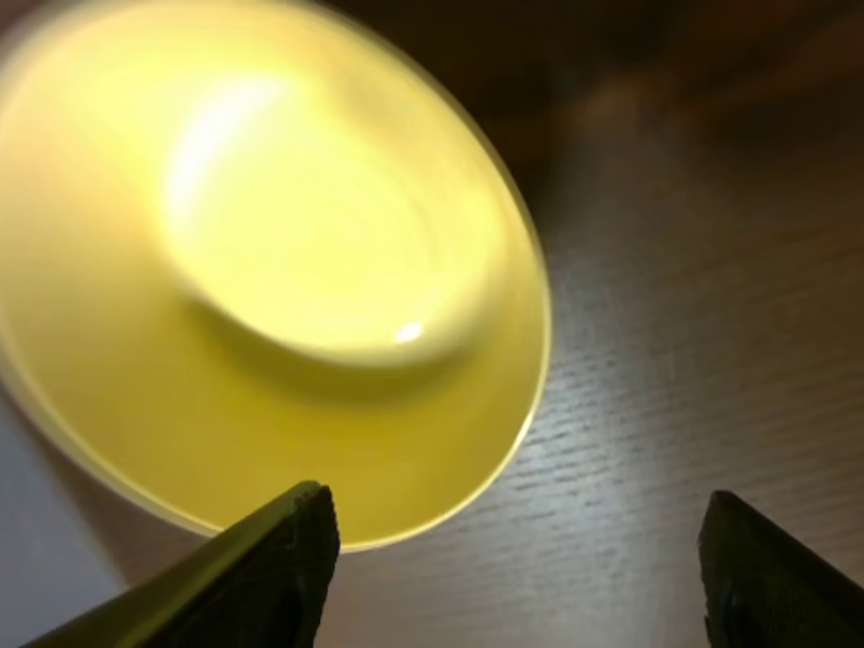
How far left or right should I steer the arm to line up with the yellow bowl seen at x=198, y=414? -> 3.2 inches to the left.
